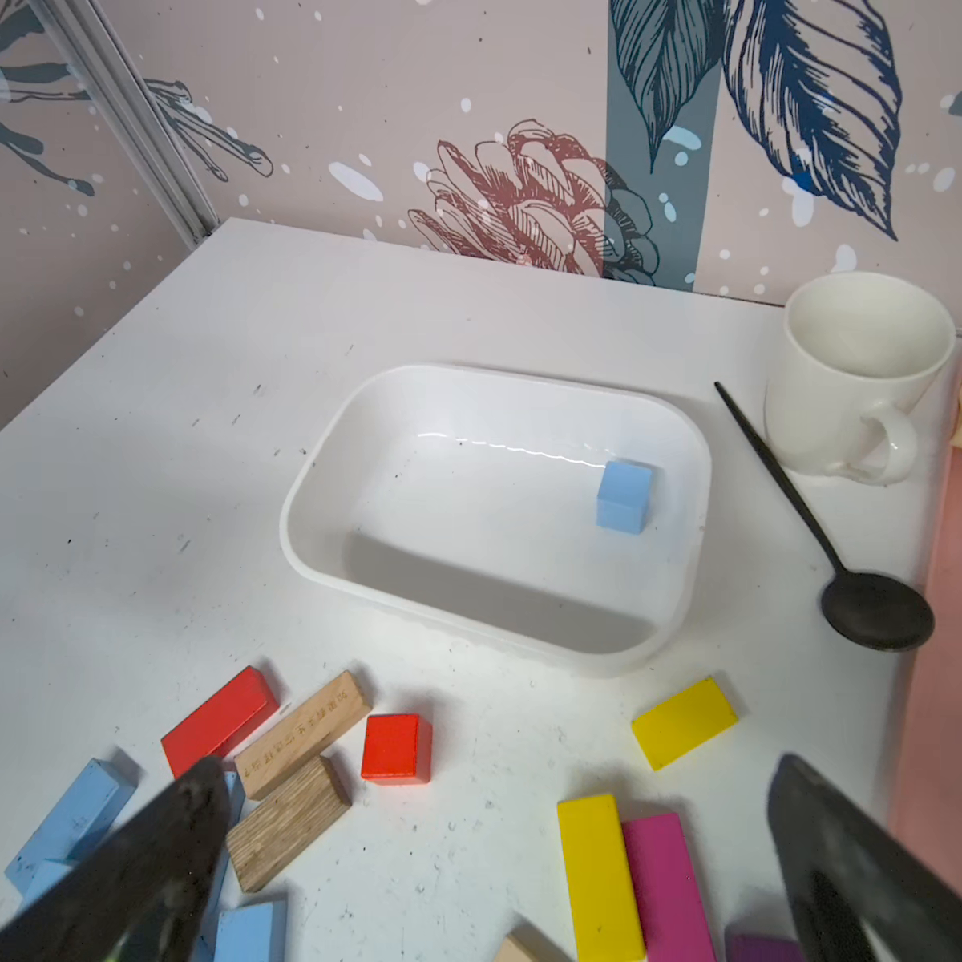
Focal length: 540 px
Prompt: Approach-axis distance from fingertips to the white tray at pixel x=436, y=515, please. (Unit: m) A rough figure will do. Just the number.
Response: 0.27

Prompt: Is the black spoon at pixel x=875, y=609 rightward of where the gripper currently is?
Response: yes

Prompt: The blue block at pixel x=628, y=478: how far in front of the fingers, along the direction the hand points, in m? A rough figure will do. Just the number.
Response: 0.25

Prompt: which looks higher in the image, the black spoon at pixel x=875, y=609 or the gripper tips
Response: the black spoon at pixel x=875, y=609

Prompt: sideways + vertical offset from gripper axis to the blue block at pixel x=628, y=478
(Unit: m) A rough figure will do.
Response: right: 0.08, down: 0.07

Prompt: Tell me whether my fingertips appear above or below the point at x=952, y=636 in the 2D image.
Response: below

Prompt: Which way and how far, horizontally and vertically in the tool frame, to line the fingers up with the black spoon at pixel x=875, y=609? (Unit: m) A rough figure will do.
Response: right: 0.20, down: 0.10

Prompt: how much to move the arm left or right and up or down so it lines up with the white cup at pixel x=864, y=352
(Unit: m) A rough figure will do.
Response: right: 0.22, up: 0.00

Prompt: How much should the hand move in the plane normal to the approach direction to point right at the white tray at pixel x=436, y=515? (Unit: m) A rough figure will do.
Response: left: 0.05, down: 0.11

